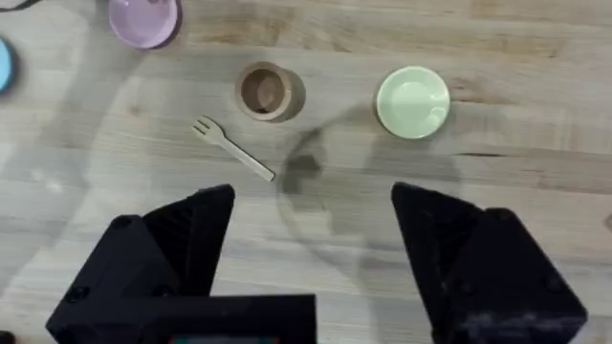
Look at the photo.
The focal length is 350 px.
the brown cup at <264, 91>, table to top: 6.0 centimeters
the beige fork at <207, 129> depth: 41.4 centimeters
